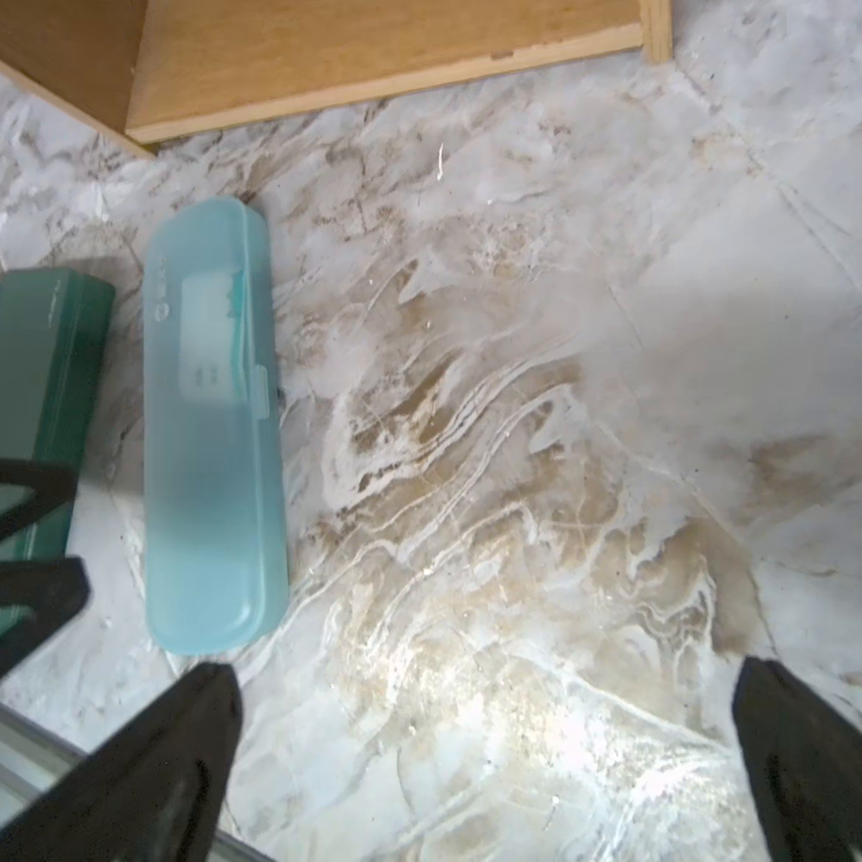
end effector to the light blue case at [215, 502] axial ... 5.7 inches
the light blue case at [215, 502] lateral offset ... left 5.4 inches
